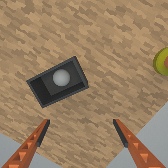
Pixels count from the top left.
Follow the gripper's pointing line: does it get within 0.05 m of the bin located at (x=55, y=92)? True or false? false
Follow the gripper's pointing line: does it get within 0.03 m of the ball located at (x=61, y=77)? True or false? false
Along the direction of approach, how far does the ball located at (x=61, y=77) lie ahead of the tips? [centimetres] 21.8 cm
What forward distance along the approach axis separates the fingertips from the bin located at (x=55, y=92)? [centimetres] 27.6 cm
